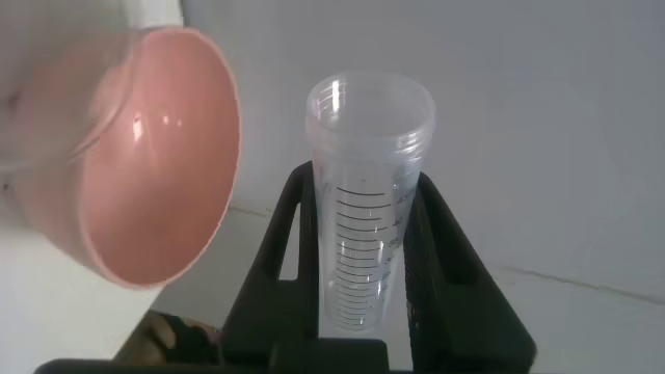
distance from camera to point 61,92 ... 14.1 cm
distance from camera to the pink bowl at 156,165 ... 24.0 cm
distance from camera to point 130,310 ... 29.2 cm
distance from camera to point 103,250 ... 19.6 cm
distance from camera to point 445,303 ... 7.2 cm
